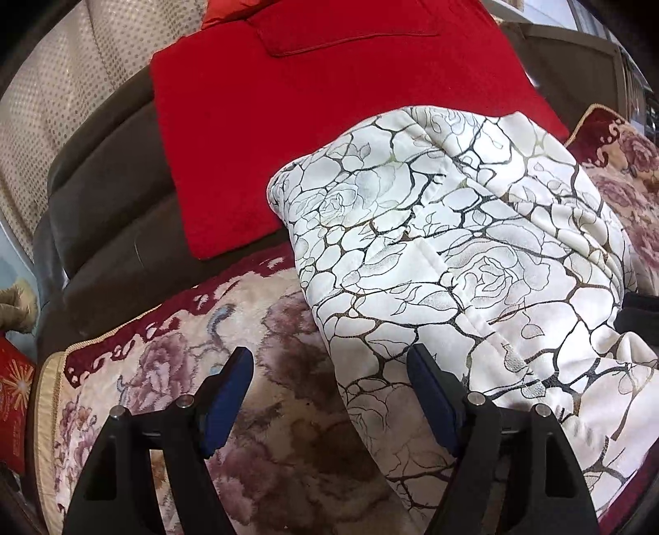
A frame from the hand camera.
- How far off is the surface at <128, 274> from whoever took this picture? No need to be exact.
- It's 35 centimetres away.
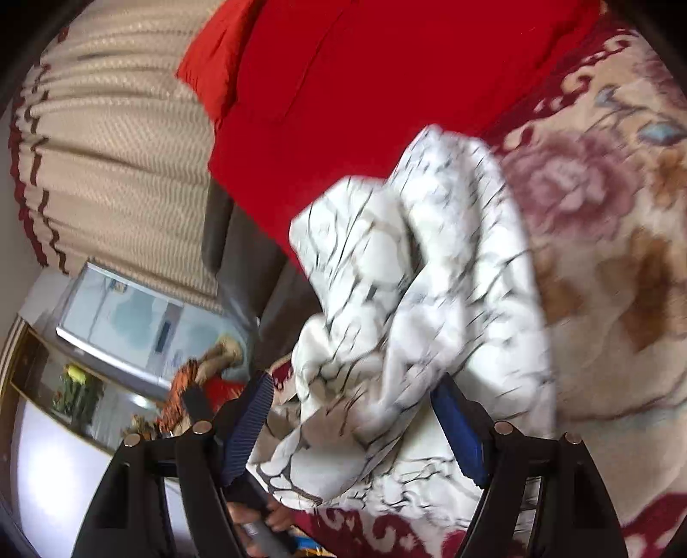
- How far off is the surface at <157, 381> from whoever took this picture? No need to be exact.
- It's 99 centimetres away.
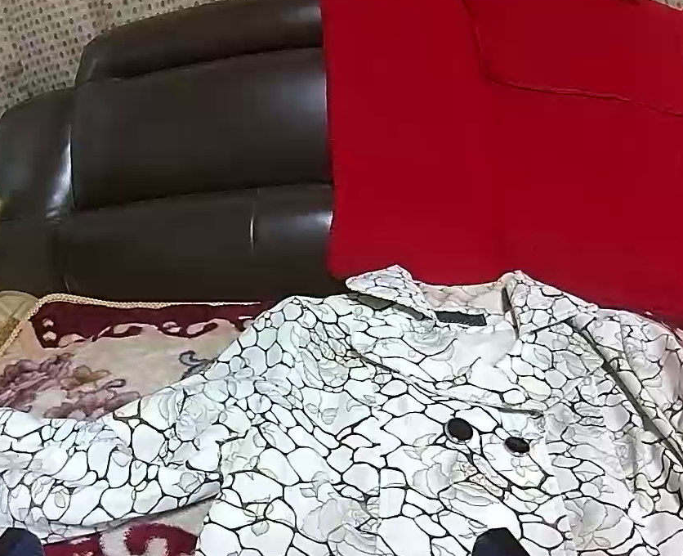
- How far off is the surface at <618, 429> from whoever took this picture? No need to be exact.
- It's 39 centimetres away.
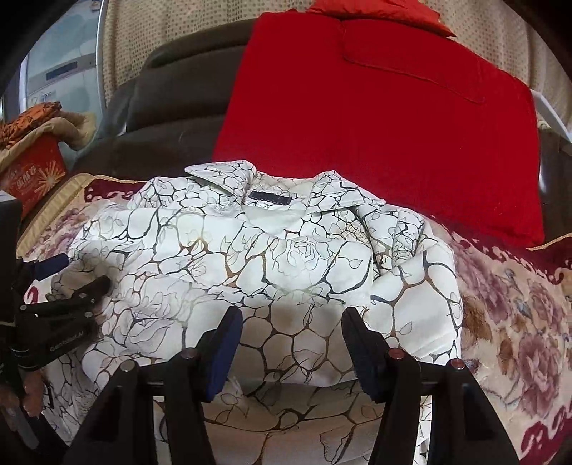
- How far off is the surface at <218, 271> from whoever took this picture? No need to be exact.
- It's 18 centimetres away.
